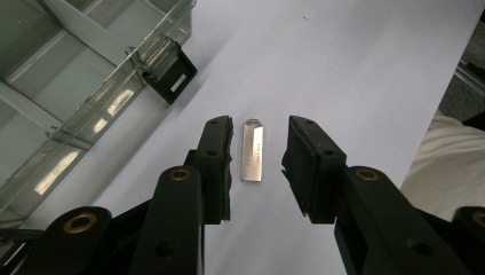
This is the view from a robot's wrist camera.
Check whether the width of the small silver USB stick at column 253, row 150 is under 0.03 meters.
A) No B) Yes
B)
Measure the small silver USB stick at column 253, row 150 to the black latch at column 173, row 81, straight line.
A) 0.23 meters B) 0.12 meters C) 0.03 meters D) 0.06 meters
D)
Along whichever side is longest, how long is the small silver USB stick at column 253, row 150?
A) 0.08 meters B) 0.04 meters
B)
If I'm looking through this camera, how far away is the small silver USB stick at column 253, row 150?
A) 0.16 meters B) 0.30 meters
A)
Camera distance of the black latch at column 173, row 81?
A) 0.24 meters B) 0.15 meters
B)
